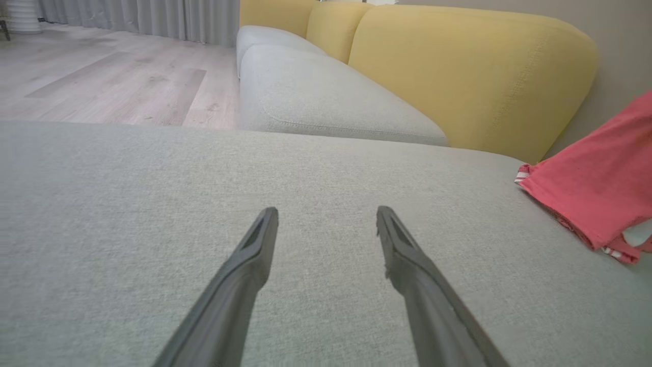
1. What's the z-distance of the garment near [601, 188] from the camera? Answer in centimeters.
Depth: 31.0 centimeters.
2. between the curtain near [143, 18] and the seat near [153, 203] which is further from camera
I'd go with the curtain.
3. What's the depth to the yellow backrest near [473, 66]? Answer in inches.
Maybe 27.4 inches.
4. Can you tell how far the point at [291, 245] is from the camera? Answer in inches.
The camera is 7.6 inches from the point at [291, 245].
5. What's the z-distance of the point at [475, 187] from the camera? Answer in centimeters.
Around 34.6 centimeters.
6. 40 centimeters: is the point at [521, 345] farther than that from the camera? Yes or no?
no
